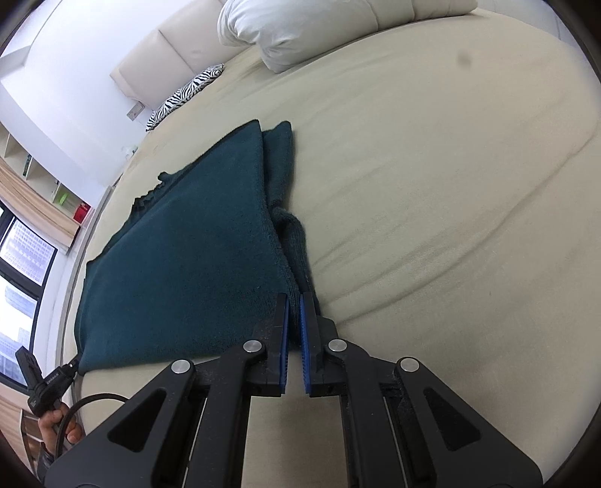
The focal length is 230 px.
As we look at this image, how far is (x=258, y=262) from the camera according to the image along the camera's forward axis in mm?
146

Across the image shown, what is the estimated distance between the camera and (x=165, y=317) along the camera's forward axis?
173 mm

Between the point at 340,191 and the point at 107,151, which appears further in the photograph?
the point at 107,151

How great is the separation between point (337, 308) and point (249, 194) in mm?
116

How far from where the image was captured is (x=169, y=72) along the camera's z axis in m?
1.21

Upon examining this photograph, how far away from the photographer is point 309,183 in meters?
0.16

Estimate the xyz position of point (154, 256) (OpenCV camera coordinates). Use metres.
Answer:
(-0.151, 0.012, 0.220)

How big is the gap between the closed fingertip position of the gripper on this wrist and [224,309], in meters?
0.05

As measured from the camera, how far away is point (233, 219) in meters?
0.18

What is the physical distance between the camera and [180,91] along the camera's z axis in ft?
3.51

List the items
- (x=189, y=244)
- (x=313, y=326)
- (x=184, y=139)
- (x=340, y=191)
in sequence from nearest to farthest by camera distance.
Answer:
(x=313, y=326) → (x=340, y=191) → (x=189, y=244) → (x=184, y=139)

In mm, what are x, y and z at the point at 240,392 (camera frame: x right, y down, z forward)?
(-16, 41, 55)

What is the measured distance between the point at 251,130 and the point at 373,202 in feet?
0.62

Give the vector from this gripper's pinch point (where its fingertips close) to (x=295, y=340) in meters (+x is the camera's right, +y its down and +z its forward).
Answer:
(-0.001, 0.010, -0.021)

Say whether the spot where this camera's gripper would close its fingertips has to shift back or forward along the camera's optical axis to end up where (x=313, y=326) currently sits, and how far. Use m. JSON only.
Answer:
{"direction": "back", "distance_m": 0.040}

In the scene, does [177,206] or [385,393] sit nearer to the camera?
[385,393]

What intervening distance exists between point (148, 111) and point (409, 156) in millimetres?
2276

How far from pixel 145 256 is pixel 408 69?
14.91 inches

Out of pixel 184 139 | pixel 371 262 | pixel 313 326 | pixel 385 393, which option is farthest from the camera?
pixel 184 139

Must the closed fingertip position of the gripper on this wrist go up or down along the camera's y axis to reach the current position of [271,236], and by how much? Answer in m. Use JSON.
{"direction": "up", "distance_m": 0.042}

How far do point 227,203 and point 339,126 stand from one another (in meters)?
0.12

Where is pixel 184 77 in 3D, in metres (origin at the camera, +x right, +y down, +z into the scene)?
(-0.828, -1.259, 1.267)

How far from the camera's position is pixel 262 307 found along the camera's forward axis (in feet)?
0.42

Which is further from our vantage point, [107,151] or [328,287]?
[107,151]

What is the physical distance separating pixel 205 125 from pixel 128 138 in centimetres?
202.4

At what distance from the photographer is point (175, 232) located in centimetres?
21.5

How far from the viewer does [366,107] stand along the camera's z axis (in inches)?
7.16
